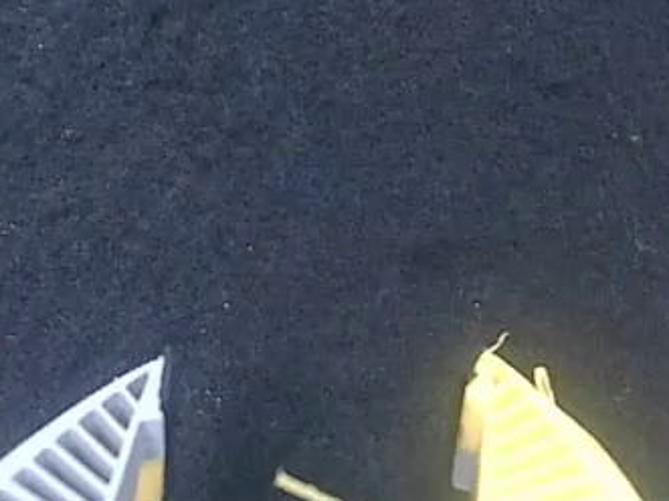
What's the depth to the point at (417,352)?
0.192 m
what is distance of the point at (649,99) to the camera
0.234 m
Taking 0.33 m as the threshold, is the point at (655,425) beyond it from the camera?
nope
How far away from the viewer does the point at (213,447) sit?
0.172 m
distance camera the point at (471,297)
0.200 m
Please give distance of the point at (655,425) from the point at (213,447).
0.097 m
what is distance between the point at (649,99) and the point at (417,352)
0.094 m
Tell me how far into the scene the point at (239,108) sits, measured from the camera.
0.198 m
